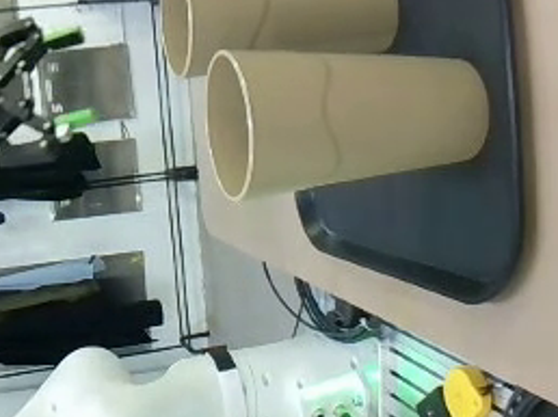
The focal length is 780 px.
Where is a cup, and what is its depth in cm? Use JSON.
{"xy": [223, 3], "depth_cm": 47.8}
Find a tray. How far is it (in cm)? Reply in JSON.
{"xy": [440, 230], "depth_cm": 52.3}
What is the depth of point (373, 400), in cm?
93.9
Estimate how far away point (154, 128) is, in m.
4.209
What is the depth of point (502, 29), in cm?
39.9
